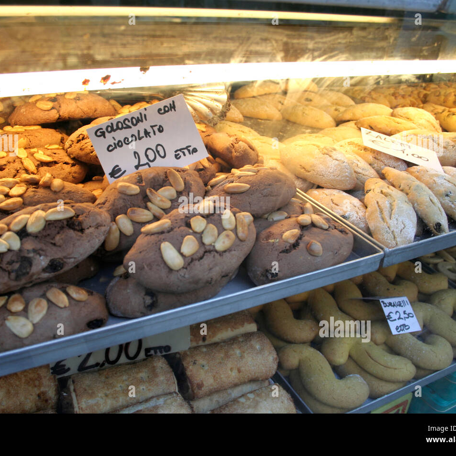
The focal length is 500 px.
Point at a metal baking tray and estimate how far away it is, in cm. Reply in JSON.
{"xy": [116, 327], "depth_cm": 34.4}
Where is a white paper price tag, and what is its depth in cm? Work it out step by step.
Pixel: (125, 352)
Endpoints: (51, 371), (190, 337)
Apparent size = √((190 - 51)² + (371 - 337)²) = 143 px
True size ≈ 13.1 cm
Distance = focal length · true size / apparent size = 500 · 13.1 / 143 = 45.8 cm
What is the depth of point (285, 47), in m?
0.514
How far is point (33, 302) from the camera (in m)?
0.346
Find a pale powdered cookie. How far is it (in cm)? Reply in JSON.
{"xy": [450, 195], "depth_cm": 51.8}
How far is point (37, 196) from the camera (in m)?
0.386
